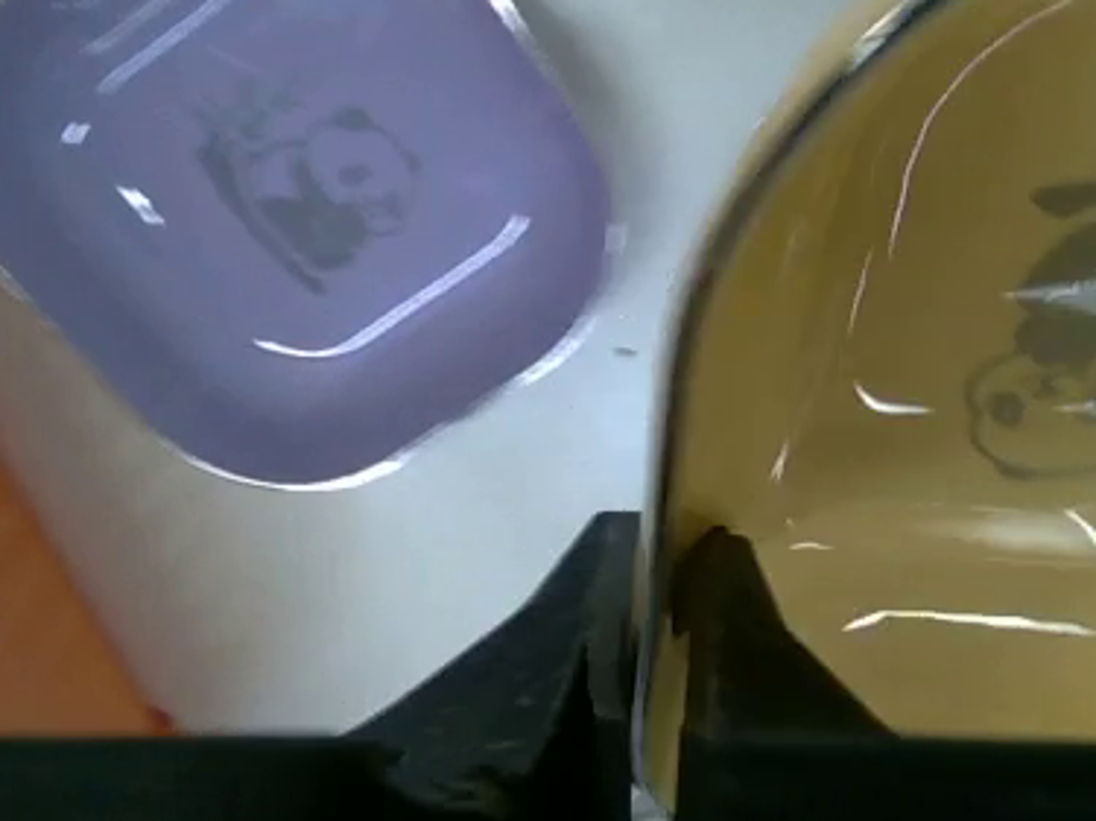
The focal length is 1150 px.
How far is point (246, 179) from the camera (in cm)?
31.0
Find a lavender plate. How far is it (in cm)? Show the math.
Position in the image: (261, 144)
Edges: (59, 327), (508, 0)
Apparent span = sqrt((508 - 59)^2 + (327 - 0)^2) = 555 px
Real span ≈ 14.3 cm
Depth = focal length * real span / apparent span = 1150 * 14.3 / 555 = 29.6 cm
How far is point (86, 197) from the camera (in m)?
0.308
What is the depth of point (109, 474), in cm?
34.4
